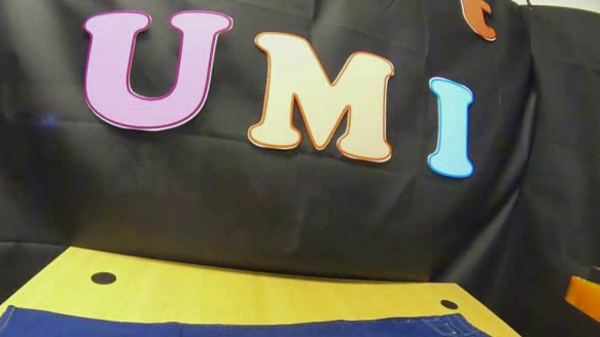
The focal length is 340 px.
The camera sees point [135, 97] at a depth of 615mm.
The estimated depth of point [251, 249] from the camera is 726mm.
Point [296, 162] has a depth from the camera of 725mm.
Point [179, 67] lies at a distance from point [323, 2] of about 415mm.
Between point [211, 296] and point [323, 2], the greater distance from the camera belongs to point [323, 2].
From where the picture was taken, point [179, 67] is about 636mm away.
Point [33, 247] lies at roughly 578mm from the camera.
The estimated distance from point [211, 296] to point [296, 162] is 366mm.
